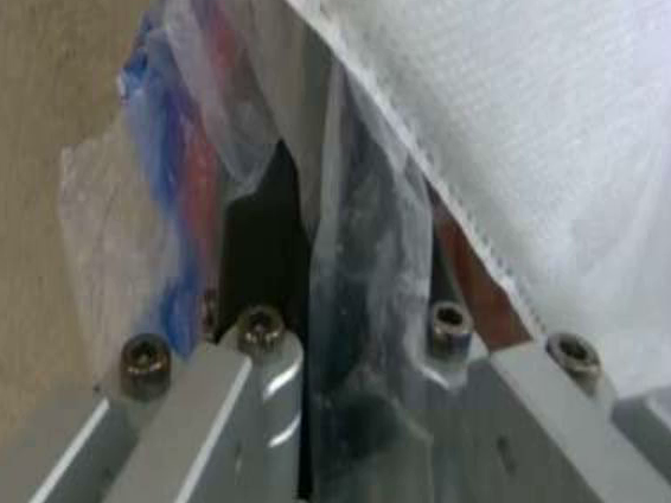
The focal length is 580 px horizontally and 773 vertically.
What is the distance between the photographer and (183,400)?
0.264ft

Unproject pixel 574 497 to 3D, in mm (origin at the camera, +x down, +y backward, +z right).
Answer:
(23, -78, 29)

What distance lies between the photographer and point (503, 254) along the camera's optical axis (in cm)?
12.8

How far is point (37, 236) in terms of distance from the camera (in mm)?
398

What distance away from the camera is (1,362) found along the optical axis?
0.392 m

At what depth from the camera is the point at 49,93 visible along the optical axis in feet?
1.293

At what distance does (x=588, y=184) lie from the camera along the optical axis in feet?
0.463

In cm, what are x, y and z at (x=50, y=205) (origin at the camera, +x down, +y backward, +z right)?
(-2.4, -40.0, -20.9)

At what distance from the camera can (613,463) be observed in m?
0.078

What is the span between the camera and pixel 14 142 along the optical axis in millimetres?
389
